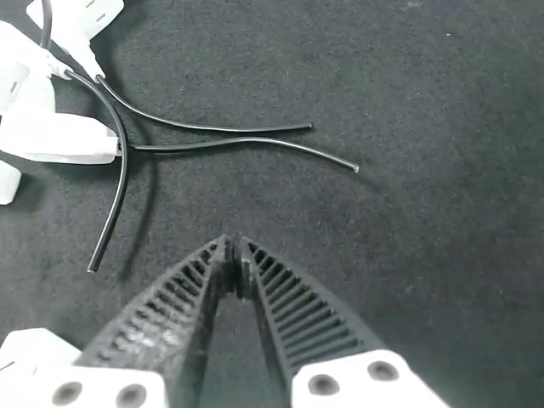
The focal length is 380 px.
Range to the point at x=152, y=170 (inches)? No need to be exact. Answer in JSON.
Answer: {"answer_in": 8}
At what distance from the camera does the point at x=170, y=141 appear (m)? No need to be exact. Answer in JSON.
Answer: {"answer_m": 0.21}
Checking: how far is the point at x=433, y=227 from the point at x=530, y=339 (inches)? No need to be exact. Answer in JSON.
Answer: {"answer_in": 2}
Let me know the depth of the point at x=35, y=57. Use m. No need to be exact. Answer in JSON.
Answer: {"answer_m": 0.21}
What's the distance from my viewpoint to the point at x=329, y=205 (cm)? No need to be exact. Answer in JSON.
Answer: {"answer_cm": 19}
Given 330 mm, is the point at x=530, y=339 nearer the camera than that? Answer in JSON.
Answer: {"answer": true}
